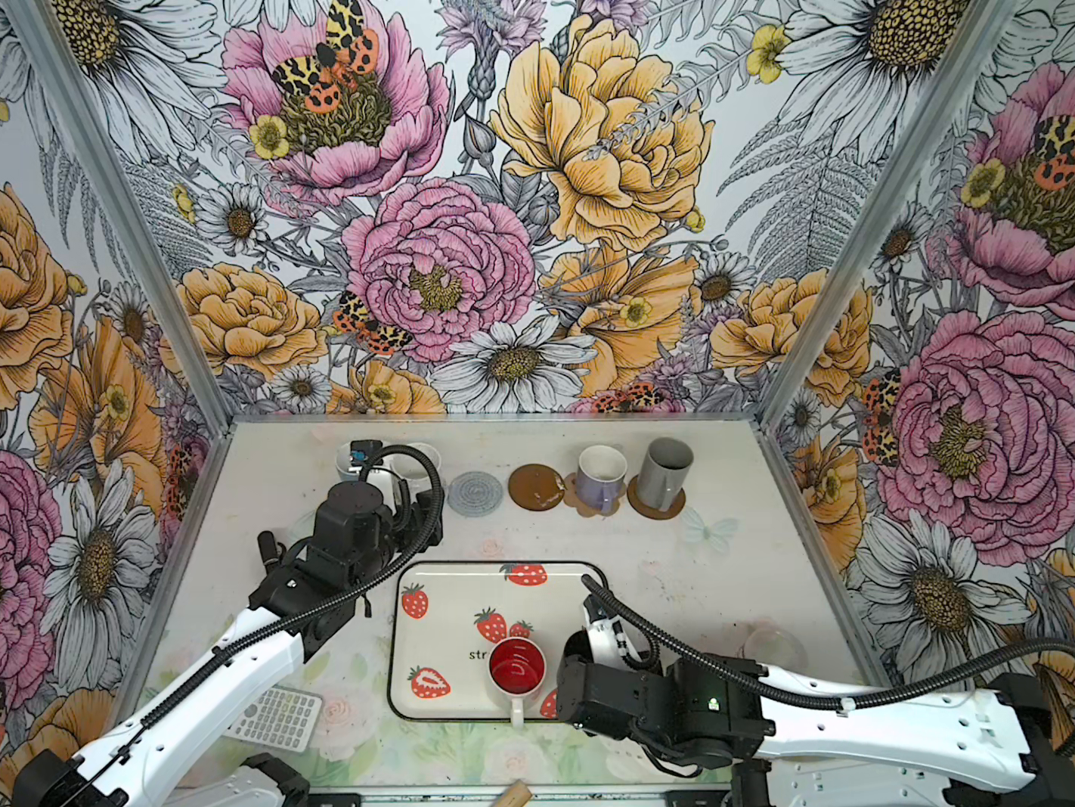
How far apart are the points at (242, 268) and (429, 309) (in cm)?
34.0
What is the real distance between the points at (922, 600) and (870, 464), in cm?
23.3
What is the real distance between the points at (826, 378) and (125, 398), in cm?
126.2
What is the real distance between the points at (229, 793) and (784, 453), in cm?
118.7
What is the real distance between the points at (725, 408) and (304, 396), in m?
0.94
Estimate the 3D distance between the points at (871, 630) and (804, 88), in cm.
85.4
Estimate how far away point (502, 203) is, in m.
0.94
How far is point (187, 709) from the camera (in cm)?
45.5
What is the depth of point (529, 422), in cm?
128.0
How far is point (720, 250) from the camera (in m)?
1.00
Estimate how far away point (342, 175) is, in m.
0.91
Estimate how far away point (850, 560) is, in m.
1.02
